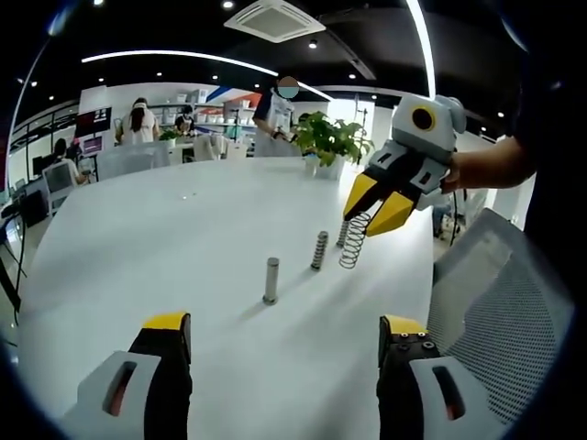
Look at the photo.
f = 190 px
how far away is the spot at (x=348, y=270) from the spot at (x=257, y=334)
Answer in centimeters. About 16.7 centimeters apart.
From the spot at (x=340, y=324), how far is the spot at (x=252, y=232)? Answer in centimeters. About 22.7 centimeters.
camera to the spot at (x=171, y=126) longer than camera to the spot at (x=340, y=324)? yes
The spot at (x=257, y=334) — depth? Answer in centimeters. Roughly 16.8 centimeters.
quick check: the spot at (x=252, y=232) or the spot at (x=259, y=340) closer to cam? That would be the spot at (x=259, y=340).
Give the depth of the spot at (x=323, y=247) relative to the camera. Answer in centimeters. Close to 25.6 centimeters.
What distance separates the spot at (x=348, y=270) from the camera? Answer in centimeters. Depth: 28.0 centimeters.
